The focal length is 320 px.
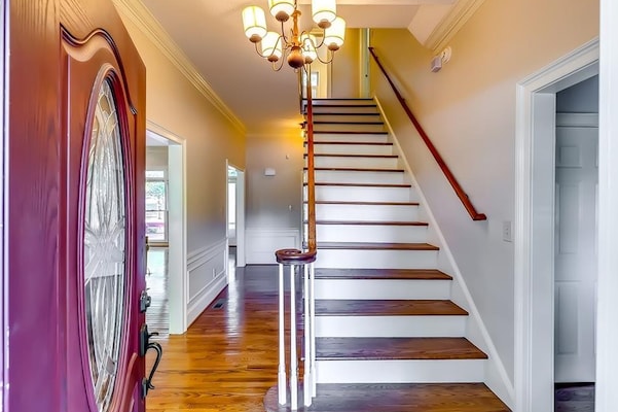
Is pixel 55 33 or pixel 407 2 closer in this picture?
pixel 55 33

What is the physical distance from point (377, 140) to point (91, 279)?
3.97 m

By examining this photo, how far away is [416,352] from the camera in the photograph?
6.62 feet

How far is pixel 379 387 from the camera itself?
6.43 ft

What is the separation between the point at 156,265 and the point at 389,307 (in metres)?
6.07

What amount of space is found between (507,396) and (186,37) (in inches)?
131

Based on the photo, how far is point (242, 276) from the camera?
224 inches

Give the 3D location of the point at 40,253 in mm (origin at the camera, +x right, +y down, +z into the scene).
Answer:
(-435, 77, 524)

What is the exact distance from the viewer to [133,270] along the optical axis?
1081 millimetres

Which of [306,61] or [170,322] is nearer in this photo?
[306,61]

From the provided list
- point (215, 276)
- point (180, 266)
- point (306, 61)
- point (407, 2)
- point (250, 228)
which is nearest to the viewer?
point (407, 2)

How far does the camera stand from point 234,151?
5659 millimetres

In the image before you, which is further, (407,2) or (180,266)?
(180,266)

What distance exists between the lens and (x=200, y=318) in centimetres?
374

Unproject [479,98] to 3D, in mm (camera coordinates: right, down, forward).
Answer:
(1106, -696, 2066)

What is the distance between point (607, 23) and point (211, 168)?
13.7ft

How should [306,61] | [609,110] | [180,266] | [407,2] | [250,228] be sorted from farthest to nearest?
[250,228] > [180,266] > [306,61] > [407,2] > [609,110]

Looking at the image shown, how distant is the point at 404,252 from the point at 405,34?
2.54 metres

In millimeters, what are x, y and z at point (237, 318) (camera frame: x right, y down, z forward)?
(-835, 1306, 3750)

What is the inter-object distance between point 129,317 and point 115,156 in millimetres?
511

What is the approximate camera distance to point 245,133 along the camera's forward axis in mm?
6426

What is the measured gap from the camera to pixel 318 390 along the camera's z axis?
193cm

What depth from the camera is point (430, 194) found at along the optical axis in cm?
295
